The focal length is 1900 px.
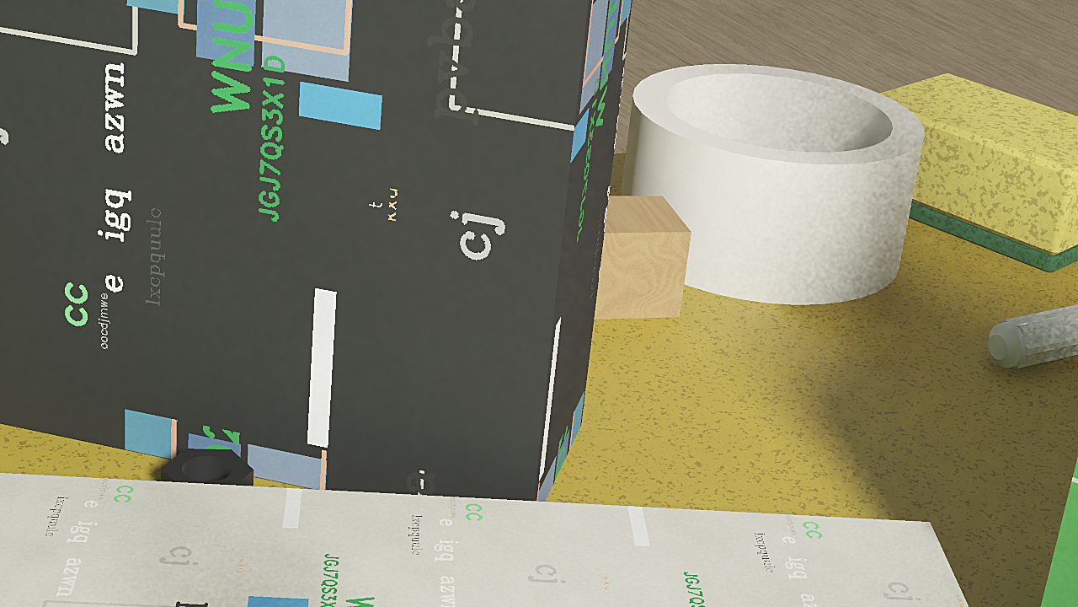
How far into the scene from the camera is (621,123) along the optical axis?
11.120 feet

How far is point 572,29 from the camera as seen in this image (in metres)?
0.41

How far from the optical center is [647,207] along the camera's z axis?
1.939 ft

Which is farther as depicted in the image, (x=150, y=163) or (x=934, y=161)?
(x=934, y=161)

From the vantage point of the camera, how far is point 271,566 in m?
0.41

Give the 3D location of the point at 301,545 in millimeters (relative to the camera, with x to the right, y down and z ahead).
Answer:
(-53, 54, 423)

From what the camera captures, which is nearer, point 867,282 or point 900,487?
point 900,487

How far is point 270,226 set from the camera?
0.45 m

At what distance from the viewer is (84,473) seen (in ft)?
1.55

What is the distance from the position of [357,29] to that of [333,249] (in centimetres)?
5.4

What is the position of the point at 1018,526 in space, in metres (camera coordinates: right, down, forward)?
(0.125, 0.058, 0.492)

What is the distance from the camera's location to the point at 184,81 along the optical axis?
43.8cm

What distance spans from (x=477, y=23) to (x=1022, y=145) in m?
0.30

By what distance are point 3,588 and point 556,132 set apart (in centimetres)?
15.3

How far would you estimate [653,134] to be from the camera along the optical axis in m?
0.61

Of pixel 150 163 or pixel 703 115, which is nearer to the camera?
pixel 150 163

